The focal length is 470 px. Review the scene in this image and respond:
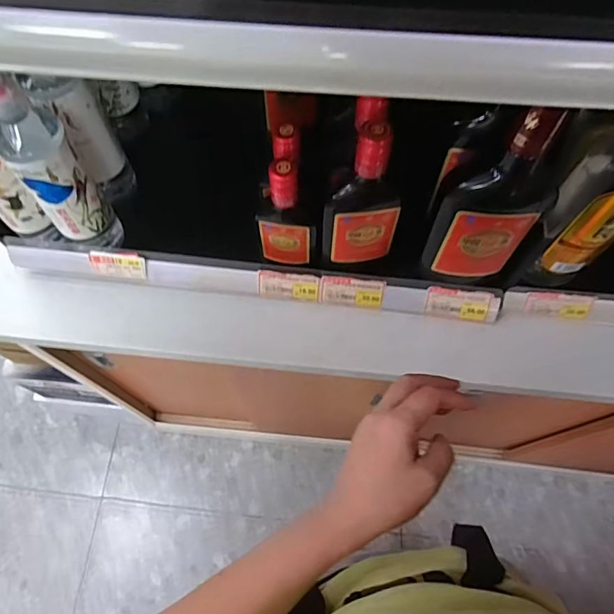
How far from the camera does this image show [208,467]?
1.260 metres

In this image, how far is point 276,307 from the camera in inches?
22.97

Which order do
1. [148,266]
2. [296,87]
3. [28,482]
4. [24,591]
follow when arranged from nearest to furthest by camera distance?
[296,87]
[148,266]
[24,591]
[28,482]

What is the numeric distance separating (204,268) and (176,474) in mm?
889

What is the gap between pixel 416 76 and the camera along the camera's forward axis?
0.299 m

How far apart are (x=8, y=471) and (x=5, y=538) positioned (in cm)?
17.3

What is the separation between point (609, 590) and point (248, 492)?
3.027 feet

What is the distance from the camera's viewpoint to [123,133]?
66.0 cm

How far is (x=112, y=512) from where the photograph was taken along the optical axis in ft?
3.981

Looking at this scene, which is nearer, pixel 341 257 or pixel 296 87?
pixel 296 87

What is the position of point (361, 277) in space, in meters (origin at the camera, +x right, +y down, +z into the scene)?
(0.061, -0.032, 0.539)

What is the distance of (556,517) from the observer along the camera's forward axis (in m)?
1.203

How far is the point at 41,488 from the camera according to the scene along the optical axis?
4.056 ft

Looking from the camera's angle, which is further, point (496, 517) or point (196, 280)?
point (496, 517)

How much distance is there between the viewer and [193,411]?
123.4 centimetres

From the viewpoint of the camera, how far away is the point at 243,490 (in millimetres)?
1232

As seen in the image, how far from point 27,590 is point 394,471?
126.2 centimetres

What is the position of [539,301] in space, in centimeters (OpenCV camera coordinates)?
(25.9, -0.5, 54.3)

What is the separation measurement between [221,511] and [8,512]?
576mm

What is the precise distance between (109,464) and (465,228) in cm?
118.1

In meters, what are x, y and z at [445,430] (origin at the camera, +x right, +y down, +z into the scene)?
(0.341, 0.306, 1.175)

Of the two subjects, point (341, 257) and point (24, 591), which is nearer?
point (341, 257)

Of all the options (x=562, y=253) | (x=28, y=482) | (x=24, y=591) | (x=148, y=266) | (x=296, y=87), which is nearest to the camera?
(x=296, y=87)
